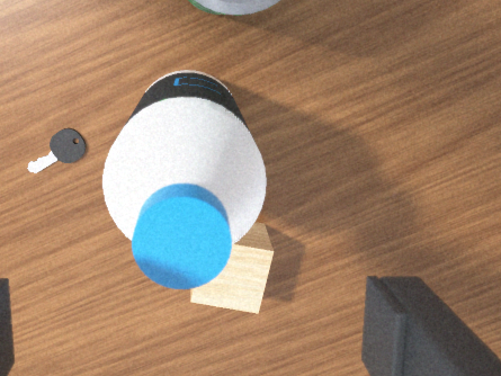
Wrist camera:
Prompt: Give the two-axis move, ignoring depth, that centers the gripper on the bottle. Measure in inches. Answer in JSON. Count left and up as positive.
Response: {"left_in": 0.1, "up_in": 1.0}

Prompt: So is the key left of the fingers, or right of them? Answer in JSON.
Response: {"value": "left"}

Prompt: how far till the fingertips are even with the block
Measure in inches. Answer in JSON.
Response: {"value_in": 7.1}

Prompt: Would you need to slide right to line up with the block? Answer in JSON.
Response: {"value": true}

